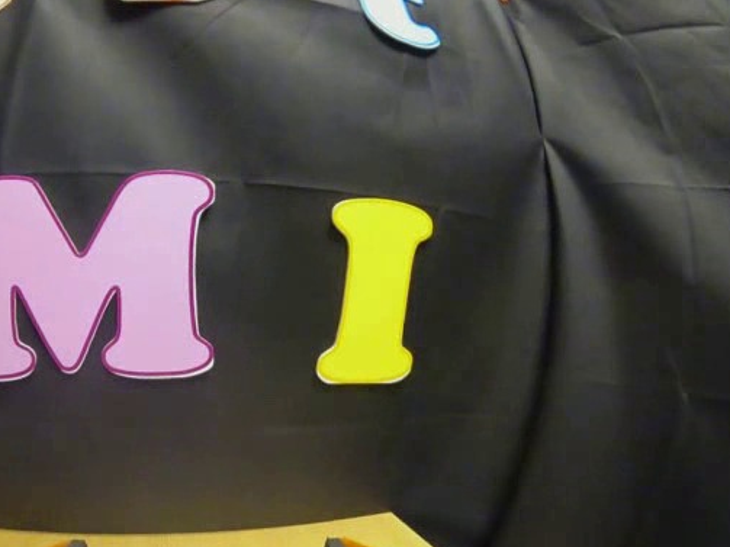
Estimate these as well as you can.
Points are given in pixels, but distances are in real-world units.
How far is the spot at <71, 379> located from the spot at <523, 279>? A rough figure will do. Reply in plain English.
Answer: The spot at <71, 379> and the spot at <523, 279> sit about 728 mm from each other.
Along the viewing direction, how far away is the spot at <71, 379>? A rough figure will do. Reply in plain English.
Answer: In this image, the depth of the spot at <71, 379> is roughly 471 mm.
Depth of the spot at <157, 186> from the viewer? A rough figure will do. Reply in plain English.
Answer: Measured from the camera, the spot at <157, 186> is 508 mm away.
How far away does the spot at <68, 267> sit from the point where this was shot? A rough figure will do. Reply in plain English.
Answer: From the lens, the spot at <68, 267> is about 459 mm away.
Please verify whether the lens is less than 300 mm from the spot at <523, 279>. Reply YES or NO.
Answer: NO
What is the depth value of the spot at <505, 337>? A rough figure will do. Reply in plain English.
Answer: The spot at <505, 337> lies at roughly 787 mm from the camera.
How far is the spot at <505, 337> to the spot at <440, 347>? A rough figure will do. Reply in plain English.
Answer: The vector from the spot at <505, 337> to the spot at <440, 347> has a length of 141 mm.
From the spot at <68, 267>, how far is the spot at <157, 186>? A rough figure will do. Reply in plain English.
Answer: The vector from the spot at <68, 267> to the spot at <157, 186> has a length of 154 mm.
